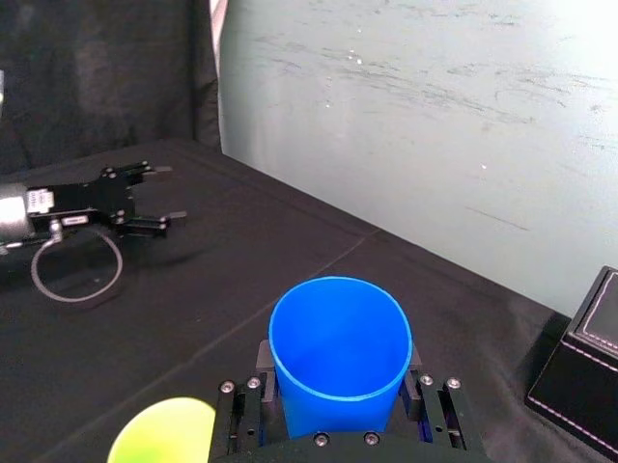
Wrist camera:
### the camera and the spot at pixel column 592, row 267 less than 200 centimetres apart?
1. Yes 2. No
1.

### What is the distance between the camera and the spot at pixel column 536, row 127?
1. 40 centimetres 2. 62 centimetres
2.

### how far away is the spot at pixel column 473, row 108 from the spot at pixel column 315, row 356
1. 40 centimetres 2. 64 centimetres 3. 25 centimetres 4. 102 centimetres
2.

